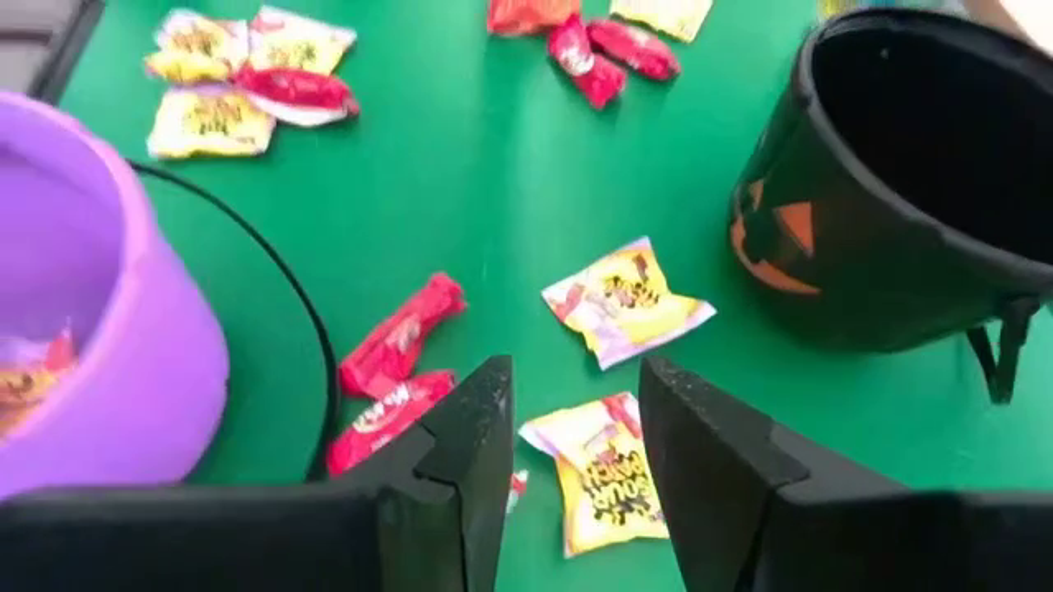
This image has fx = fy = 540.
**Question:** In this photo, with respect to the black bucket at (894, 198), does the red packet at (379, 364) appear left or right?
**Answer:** Left

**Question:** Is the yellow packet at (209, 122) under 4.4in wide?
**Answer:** Yes

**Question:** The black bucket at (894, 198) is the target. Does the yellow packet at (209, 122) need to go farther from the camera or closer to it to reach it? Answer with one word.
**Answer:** Closer

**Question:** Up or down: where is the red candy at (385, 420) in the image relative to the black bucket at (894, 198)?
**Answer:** Down

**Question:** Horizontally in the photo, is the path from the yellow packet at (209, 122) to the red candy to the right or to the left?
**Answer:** Right

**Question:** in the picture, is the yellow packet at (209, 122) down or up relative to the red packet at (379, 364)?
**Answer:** Up

